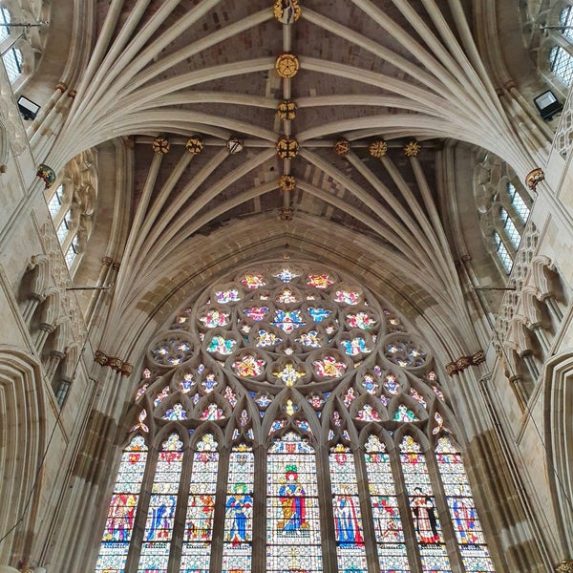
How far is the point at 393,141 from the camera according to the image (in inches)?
571

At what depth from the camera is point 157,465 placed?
11.2 m

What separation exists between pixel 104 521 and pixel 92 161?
7444 millimetres

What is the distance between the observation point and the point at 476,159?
14016mm

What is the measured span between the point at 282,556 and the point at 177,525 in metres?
1.77

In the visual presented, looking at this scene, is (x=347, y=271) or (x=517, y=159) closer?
(x=517, y=159)

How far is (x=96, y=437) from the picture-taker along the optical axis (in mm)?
10680

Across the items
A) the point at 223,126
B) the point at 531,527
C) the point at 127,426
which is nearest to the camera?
the point at 531,527

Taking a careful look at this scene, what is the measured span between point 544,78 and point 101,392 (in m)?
9.72

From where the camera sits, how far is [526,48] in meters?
11.7

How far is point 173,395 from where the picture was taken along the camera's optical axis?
12.4 metres

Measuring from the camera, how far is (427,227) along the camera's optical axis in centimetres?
1398

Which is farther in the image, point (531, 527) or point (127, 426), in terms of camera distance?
point (127, 426)

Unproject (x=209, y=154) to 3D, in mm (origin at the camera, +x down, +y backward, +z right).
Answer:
(-3075, -14641, -1787)

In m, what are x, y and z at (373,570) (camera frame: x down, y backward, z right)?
(4.33, -9.59, 1.33)

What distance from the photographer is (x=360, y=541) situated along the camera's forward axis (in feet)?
33.1

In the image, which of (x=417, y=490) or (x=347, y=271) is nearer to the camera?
(x=417, y=490)

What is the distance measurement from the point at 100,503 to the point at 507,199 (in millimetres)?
9427

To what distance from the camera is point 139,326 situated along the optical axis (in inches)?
513

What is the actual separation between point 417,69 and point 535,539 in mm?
8360

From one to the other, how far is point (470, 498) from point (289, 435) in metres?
3.33

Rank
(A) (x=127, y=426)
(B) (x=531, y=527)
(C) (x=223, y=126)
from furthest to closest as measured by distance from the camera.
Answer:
(C) (x=223, y=126), (A) (x=127, y=426), (B) (x=531, y=527)

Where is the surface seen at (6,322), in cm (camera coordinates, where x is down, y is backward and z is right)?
(47, -832, -370)
